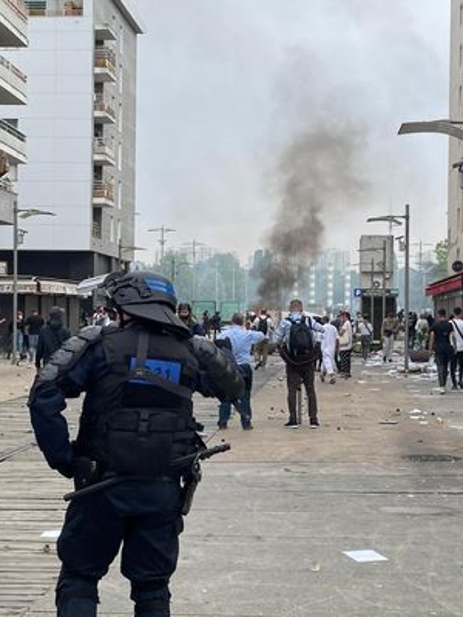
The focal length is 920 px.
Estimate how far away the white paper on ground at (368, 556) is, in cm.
600.0
